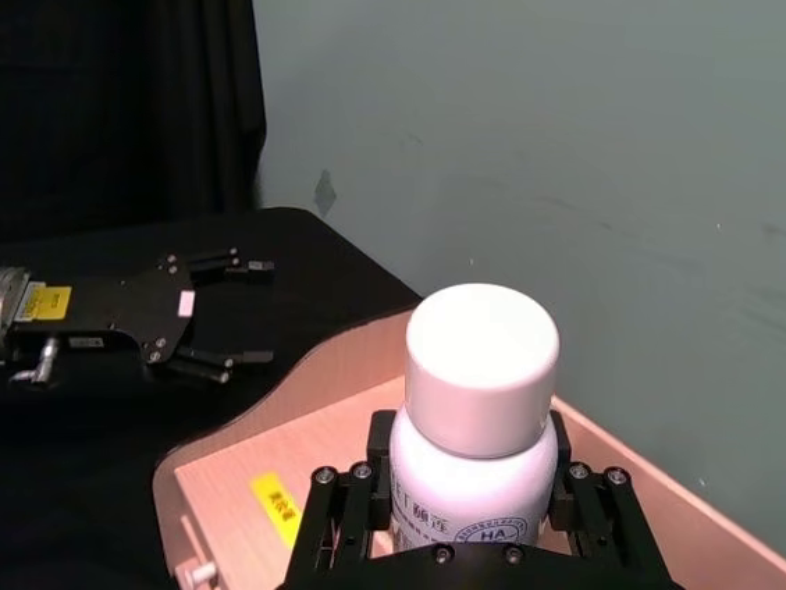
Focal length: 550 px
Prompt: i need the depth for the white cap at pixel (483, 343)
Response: Maybe 11.9 centimetres.

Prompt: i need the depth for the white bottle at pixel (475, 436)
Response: Maybe 11.6 centimetres.

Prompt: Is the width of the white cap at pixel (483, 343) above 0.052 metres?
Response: Nope.

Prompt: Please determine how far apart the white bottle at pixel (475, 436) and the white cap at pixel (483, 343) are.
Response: Estimated: 2.0 centimetres.

